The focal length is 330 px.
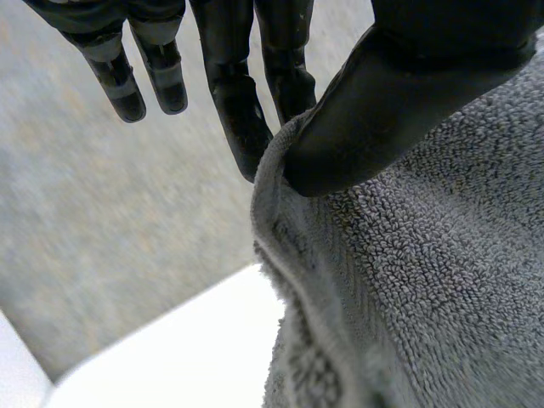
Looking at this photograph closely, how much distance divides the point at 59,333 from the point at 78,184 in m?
0.278

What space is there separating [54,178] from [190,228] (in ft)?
0.851

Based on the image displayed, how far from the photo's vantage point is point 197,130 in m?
0.682

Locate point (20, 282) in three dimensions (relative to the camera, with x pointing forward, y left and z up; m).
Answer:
(0.585, 0.446, -0.134)

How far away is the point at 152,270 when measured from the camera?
666 millimetres

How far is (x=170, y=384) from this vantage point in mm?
436

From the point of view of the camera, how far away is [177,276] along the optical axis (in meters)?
0.684

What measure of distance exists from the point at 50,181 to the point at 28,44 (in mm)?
236

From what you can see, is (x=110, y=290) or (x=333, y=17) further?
(x=333, y=17)

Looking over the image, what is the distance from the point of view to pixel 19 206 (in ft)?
1.896

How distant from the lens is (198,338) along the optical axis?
521 mm

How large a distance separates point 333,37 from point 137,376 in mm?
794

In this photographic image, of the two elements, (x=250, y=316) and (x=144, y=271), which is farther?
(x=144, y=271)

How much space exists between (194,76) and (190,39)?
7.2 cm

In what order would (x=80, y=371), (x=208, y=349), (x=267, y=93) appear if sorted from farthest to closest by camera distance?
(x=267, y=93)
(x=80, y=371)
(x=208, y=349)

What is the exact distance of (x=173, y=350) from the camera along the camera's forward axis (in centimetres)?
51.5

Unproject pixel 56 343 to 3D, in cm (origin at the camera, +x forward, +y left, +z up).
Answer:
(61.0, 39.9, -25.3)

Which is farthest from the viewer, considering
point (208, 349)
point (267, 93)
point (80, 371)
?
point (267, 93)

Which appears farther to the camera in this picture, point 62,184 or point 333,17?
point 333,17

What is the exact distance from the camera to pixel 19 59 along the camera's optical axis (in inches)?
22.26

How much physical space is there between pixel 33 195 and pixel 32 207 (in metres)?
0.021

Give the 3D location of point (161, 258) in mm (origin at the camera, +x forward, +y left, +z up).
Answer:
(671, 223, -105)

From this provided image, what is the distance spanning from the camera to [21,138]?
0.573m
